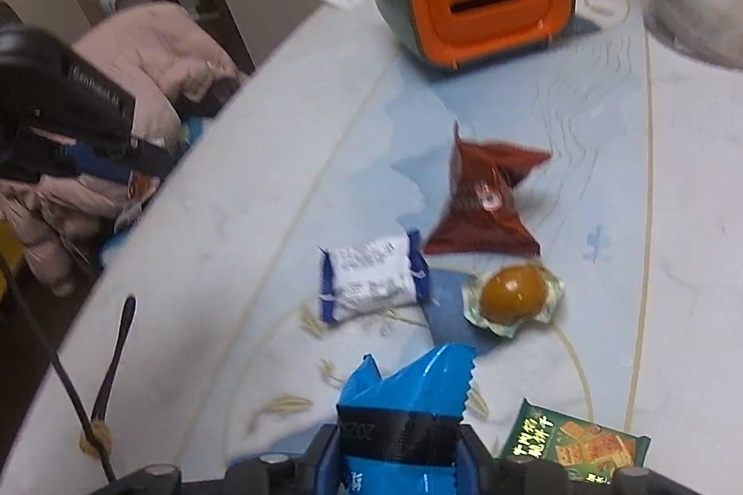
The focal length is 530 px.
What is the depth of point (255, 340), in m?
0.39
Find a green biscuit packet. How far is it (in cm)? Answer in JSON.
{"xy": [589, 449], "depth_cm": 28.7}
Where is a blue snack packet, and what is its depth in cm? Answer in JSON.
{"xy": [398, 424], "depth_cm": 12.9}
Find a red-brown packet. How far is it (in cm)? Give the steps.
Location: (480, 217)
Endpoints: (481, 251), (510, 144)
Span in the image = √((510 − 481)² + (251 − 144)²) = 111 px
True span ≈ 8.3 cm
Depth = focal length × true span ÷ span in the image = 530 × 8.3 ÷ 111 = 39.6 cm
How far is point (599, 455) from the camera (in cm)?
28.3
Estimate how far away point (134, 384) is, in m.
0.39
